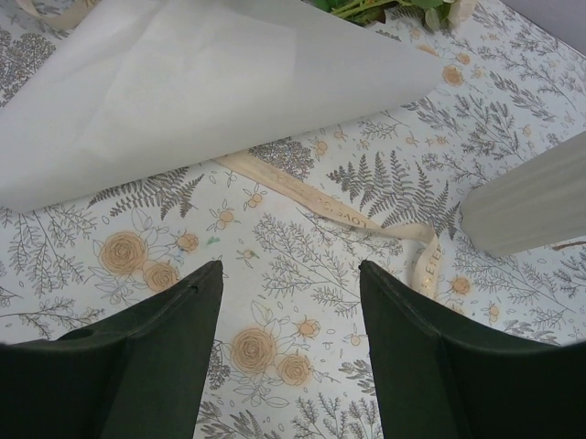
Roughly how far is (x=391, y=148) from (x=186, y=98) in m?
0.231

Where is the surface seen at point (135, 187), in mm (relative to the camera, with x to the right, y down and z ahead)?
(-151, -34, 343)

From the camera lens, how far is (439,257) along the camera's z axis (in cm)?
36.1

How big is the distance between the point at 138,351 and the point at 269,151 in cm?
32.8

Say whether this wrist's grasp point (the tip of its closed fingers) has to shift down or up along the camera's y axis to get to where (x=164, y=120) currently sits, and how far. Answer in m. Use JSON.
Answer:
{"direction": "up", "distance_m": 0.108}

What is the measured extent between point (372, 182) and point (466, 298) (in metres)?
0.159

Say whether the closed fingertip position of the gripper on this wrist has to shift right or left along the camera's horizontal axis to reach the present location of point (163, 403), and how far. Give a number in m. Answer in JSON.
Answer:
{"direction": "left", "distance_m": 0.029}

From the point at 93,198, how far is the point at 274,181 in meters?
0.172

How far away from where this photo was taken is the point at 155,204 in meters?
0.343

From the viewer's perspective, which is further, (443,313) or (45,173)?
(45,173)

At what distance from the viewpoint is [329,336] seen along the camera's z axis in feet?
1.115

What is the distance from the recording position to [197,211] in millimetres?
349

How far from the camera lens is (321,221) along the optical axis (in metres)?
0.371

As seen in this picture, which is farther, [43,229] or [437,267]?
[437,267]

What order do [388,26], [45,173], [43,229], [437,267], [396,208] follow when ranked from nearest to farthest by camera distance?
1. [45,173]
2. [43,229]
3. [437,267]
4. [396,208]
5. [388,26]

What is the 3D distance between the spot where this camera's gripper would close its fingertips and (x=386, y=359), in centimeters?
5.5

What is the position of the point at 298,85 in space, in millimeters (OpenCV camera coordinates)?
(4, -129, 335)

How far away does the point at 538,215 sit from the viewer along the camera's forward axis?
1.010 ft

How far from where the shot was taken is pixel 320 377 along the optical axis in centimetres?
32.8

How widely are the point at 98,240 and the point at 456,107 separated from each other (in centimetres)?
43.3

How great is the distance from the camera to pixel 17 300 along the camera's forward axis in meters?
0.298

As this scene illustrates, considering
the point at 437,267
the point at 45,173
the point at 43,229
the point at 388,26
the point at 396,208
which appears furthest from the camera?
the point at 388,26

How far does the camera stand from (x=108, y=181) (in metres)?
0.321

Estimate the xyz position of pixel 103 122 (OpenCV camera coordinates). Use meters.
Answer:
(-0.157, -0.084, 0.295)

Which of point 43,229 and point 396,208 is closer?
point 43,229

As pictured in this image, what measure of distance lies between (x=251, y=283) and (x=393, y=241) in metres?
0.155

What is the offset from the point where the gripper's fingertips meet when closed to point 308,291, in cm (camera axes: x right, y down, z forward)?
(1.6, 4.6, 19.9)
